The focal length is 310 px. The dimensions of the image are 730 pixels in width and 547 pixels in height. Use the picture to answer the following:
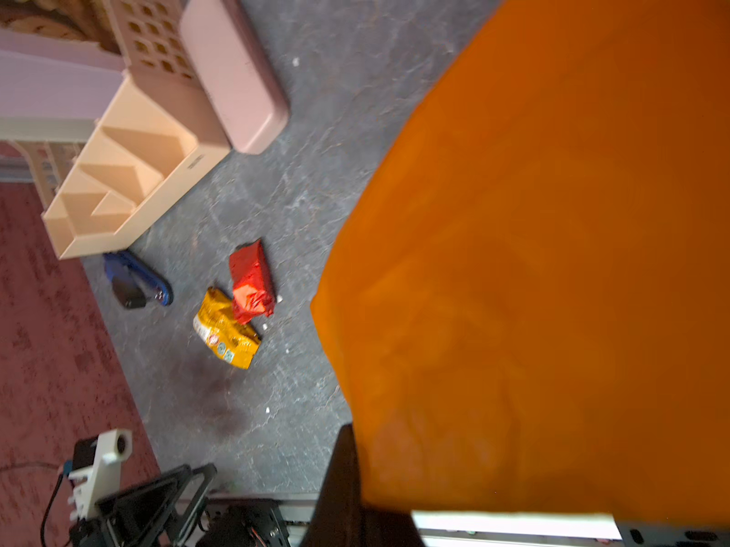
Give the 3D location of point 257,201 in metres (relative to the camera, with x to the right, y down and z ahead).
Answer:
(-0.129, -0.080, 0.364)

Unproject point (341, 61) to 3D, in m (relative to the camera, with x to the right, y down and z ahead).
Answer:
(-0.022, -0.182, 0.280)

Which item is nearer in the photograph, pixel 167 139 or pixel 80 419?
pixel 167 139

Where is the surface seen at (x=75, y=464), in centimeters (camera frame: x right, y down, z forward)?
(-32.2, 19.9, 33.7)

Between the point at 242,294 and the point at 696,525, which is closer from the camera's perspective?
the point at 696,525

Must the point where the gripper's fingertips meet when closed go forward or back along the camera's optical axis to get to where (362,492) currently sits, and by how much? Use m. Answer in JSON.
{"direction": "back", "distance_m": 0.028}

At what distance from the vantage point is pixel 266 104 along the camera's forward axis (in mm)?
293

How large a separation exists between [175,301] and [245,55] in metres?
0.36

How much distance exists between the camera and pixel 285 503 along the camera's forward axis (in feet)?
1.46

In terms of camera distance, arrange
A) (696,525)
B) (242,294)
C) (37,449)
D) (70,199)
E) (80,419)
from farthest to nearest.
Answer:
(80,419)
(37,449)
(70,199)
(242,294)
(696,525)

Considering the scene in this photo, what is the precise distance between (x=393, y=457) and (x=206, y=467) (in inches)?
16.73

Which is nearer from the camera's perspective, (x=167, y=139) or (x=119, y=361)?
(x=167, y=139)

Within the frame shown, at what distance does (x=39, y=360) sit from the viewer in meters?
0.59

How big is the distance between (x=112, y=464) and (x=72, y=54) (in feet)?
1.31

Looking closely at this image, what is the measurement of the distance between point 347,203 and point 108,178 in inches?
12.82

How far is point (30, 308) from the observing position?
603 mm

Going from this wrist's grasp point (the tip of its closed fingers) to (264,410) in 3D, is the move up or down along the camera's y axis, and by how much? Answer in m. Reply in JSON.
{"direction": "down", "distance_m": 0.129}

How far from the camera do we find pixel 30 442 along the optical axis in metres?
0.55

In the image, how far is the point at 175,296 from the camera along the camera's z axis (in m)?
0.49

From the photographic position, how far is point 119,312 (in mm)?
593

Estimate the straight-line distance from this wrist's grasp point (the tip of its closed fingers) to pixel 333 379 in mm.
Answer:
271

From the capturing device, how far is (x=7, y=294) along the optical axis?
58.4 centimetres

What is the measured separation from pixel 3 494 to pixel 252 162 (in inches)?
27.05

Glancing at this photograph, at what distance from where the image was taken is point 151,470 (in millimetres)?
673

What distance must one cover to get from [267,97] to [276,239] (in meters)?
0.14

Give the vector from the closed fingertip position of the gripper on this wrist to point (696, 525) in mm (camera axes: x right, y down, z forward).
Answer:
(215, 102, 107)

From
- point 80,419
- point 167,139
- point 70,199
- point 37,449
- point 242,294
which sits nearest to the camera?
point 242,294
